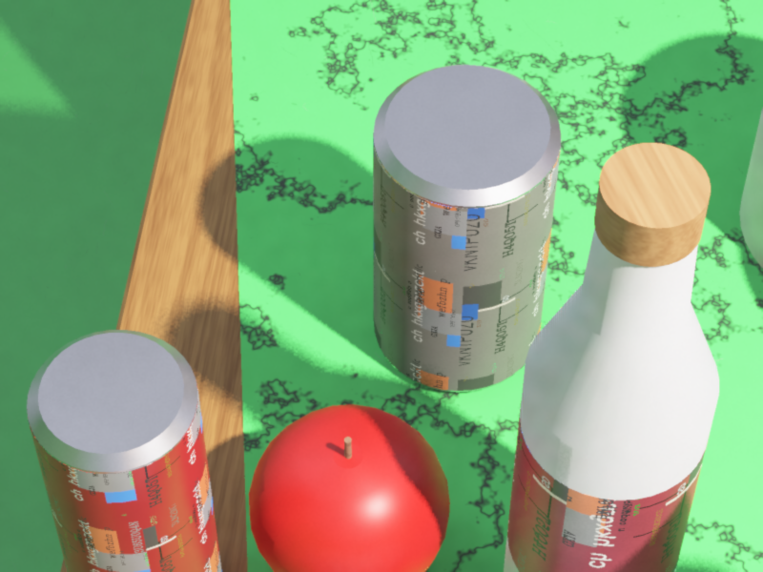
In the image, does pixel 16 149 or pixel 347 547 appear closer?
pixel 347 547

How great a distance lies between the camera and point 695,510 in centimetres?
74.6

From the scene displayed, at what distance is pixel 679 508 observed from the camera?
2.090ft

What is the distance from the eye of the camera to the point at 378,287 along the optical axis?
2.479ft

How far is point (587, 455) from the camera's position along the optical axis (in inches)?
23.62

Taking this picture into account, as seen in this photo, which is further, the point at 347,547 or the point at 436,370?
the point at 436,370

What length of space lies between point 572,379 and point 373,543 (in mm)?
120

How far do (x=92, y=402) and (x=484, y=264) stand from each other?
0.163 meters

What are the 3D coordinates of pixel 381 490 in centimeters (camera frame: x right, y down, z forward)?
(0.0, 6.9, 67.8)

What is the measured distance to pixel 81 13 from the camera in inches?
68.55

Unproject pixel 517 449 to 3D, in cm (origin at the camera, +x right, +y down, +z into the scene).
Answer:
(4.4, 5.3, 64.5)

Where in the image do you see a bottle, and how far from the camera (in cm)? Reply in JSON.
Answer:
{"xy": [619, 384], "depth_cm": 58.2}

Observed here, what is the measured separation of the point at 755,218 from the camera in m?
0.805

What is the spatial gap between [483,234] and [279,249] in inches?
5.78

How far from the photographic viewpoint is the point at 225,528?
74.2 cm

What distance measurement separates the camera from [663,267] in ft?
1.796

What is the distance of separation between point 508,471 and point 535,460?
0.434ft

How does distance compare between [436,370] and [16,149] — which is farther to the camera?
[16,149]
